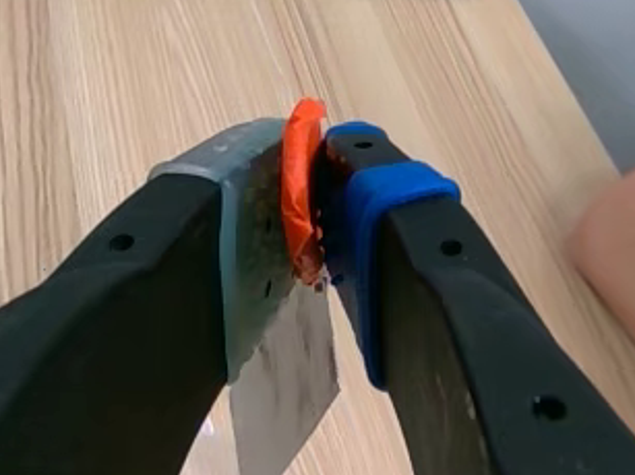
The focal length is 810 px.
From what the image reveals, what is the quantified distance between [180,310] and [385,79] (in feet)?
1.698

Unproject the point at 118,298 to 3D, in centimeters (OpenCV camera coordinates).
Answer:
(-1.9, 0.6, 8.2)

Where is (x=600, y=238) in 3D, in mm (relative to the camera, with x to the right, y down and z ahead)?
(183, 1, 513)

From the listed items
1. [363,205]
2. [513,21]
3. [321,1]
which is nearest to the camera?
[363,205]

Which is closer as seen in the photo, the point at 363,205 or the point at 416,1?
the point at 363,205

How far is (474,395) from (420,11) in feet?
2.010

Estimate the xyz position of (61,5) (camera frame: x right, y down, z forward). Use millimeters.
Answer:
(-175, -159, 552)

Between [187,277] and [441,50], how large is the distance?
563 millimetres

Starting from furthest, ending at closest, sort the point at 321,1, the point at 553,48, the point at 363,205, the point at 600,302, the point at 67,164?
the point at 553,48 → the point at 321,1 → the point at 600,302 → the point at 67,164 → the point at 363,205

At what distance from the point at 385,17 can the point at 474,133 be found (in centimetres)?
12.3

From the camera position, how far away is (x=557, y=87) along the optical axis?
63.9 centimetres

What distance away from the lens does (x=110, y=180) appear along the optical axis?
0.492m

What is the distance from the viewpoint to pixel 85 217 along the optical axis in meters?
0.476

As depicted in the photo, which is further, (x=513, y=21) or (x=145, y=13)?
(x=513, y=21)

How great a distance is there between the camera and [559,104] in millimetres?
629

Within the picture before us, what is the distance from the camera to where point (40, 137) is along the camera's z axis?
495 millimetres

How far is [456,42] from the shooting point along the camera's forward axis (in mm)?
636

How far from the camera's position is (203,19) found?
1.896ft

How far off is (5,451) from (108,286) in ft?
0.065

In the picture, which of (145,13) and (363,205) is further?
(145,13)

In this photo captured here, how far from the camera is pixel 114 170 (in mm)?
497

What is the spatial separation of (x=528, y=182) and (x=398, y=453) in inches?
8.95

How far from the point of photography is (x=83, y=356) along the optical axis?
7.8 centimetres
